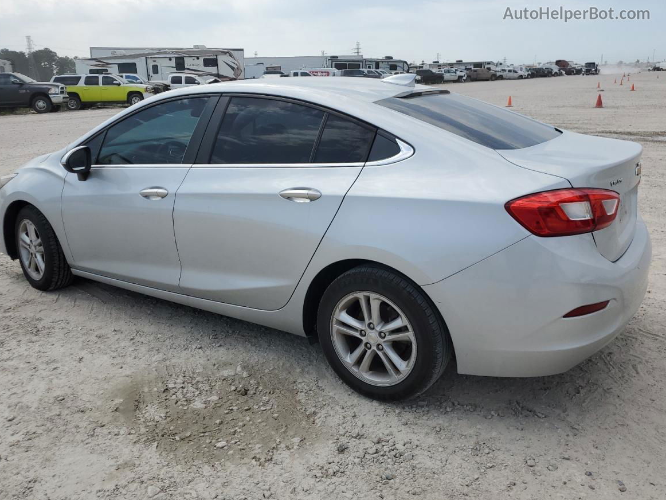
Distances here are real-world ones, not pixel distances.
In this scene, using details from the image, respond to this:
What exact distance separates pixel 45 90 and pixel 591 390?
1062 inches

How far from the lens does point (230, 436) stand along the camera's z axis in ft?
9.38

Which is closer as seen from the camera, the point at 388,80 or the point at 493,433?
the point at 493,433

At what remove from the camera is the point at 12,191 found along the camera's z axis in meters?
4.52

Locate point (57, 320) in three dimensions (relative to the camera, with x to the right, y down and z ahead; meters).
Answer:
(-1.88, 0.48, 4.14)

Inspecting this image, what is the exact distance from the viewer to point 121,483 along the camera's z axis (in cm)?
255

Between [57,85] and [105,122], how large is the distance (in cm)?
2496

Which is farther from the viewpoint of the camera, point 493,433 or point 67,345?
point 67,345

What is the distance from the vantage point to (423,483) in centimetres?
253

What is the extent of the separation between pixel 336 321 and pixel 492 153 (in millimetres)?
1101

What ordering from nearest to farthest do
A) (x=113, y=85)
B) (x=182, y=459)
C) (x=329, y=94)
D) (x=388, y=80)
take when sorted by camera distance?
(x=182, y=459) → (x=329, y=94) → (x=388, y=80) → (x=113, y=85)

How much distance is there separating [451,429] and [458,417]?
0.37ft

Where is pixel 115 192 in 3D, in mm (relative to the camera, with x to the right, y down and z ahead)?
(-1382, -366, 3860)

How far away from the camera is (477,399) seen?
313 centimetres

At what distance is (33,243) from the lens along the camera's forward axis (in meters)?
4.55

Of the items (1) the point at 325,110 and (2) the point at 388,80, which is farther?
(2) the point at 388,80

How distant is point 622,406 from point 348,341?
136cm

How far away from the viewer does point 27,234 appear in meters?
4.63

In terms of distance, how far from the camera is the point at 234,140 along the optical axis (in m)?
3.45

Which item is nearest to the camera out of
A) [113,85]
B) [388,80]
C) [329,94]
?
[329,94]

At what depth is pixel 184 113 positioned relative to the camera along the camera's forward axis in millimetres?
3724

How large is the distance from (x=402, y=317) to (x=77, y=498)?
156cm

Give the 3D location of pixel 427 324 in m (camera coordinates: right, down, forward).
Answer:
(0.42, 0.33, 2.74)
